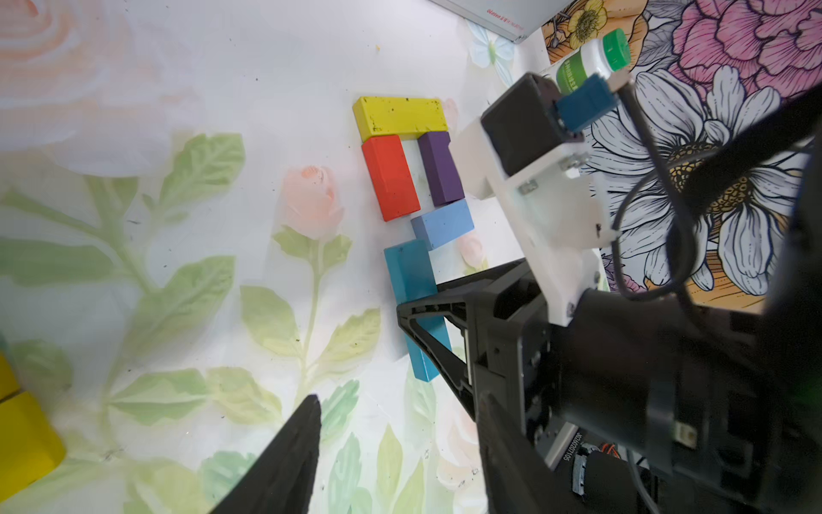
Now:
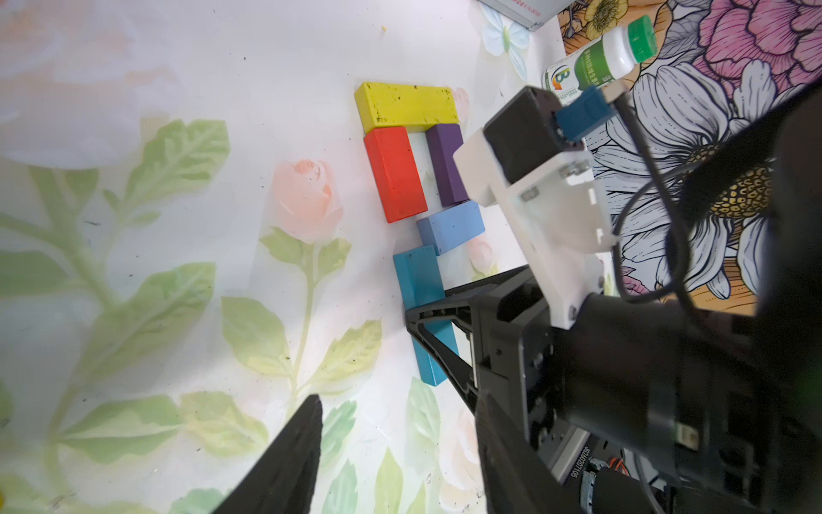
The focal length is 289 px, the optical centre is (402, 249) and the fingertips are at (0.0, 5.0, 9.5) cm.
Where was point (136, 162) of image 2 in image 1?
[168, 171]
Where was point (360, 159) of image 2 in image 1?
[358, 165]
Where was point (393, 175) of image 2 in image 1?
[388, 178]
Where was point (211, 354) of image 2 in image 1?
[232, 334]
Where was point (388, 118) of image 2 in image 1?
[383, 127]
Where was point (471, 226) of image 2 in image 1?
[461, 224]
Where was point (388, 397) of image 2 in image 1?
[387, 378]
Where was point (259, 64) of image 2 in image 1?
[268, 83]
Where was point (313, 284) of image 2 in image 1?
[318, 276]
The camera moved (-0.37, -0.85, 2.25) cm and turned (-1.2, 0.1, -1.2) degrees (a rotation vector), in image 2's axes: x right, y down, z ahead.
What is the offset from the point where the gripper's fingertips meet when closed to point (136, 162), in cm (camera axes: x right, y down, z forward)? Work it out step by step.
Match in image 1: (168, 171)
Lens distortion: small
With the camera's turn undone = (168, 171) rotated by (1.2, -0.1, 1.2) degrees = (167, 159)
Parallax in x = 167 − 136 = 31 px
Pixels from centre = 167 − 402 = -235 px
Depth = (focal length × move right − pixels from centre × move ahead) / parallax = (289 × (-0.37) − (-235) × 2.25) / 31 = (-106.93 − (-528.75)) / 31 = 421.82 / 31 = 13.6 cm
Right of the camera ≈ -12.6 cm
Down from the camera ≈ -3.8 cm
From the fingertips = (right, down, depth) − fingertips = (-12.6, -3.8, 13.6) − (0.0, 5.0, 9.5) = (-12.6, -8.8, 4.1) cm
Between the fingers? no
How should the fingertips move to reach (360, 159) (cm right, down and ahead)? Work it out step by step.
Match in image 1: (358, 165)
Lens distortion: small
With the camera's turn undone = (358, 165) rotated by (1.2, -0.1, 1.2) degrees = (359, 157)
Parallax in y = 157 − 159 = -2 px, too small to triangulate
Estimated depth ≈ 20.3 cm
Right of the camera ≈ -2.9 cm
Down from the camera ≈ -5.9 cm
From the fingertips = (right, down, depth) − fingertips = (-2.9, -5.9, 20.3) − (0.0, 5.0, 9.5) = (-2.9, -10.9, 10.8) cm
Between the fingers? no
